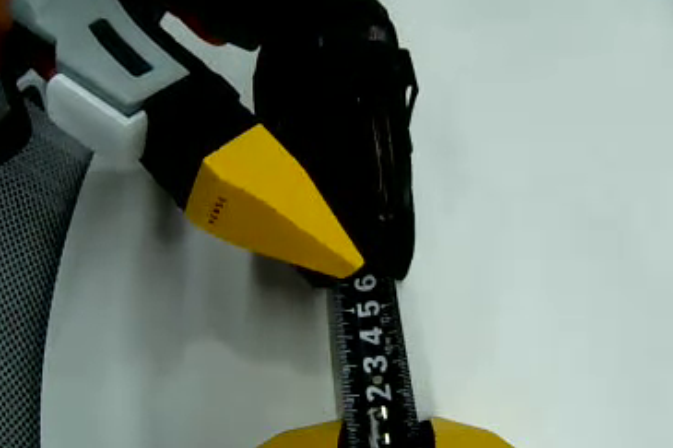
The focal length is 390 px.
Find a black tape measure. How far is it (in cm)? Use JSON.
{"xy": [378, 413], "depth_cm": 10.7}
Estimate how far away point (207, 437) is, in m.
0.126
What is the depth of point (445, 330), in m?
0.144
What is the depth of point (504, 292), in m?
0.150
